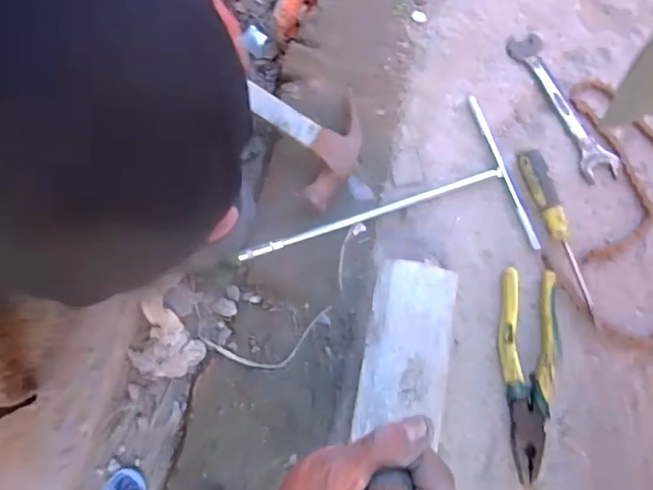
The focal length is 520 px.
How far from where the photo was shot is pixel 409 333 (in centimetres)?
45.8

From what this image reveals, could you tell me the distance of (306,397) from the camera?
1.673 ft

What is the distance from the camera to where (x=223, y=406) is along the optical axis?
52.0 centimetres

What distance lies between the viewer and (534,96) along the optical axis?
1.831 feet

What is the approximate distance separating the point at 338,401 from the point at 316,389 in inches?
1.00

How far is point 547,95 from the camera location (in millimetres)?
553

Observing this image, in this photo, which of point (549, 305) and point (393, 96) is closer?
point (549, 305)

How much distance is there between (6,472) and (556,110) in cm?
66.7

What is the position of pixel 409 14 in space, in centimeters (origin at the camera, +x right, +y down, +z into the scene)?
(9.8, -27.2, 60.5)

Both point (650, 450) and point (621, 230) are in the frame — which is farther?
point (621, 230)

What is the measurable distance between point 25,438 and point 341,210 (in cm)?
38.2

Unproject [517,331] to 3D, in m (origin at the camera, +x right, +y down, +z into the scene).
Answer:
(0.186, 0.084, 0.492)

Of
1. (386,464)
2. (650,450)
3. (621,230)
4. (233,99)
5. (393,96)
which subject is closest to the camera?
(233,99)

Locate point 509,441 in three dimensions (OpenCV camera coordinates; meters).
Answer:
(0.172, 0.184, 0.476)

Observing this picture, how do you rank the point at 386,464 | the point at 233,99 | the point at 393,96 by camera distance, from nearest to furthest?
1. the point at 233,99
2. the point at 386,464
3. the point at 393,96

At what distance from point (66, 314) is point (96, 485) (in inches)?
6.70

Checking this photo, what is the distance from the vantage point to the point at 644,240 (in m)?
0.510

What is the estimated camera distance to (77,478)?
1.686 feet

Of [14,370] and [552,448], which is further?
[14,370]

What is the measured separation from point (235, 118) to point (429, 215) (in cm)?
35.4

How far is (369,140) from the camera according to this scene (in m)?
0.568

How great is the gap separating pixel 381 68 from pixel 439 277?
26.6cm

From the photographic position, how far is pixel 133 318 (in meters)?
0.549
